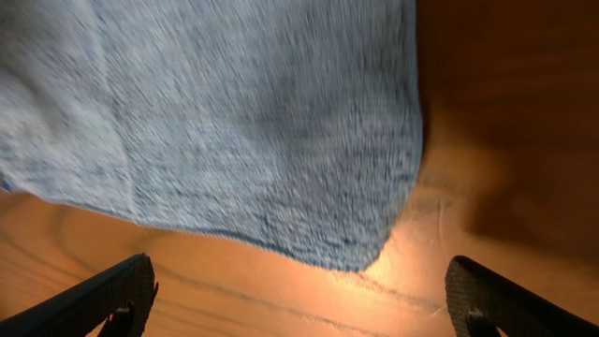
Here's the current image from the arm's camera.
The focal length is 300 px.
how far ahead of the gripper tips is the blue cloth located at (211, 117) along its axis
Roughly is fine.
Roughly 6 centimetres ahead of the tips.
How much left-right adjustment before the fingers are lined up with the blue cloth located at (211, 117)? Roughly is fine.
Best guess: 4 centimetres left.
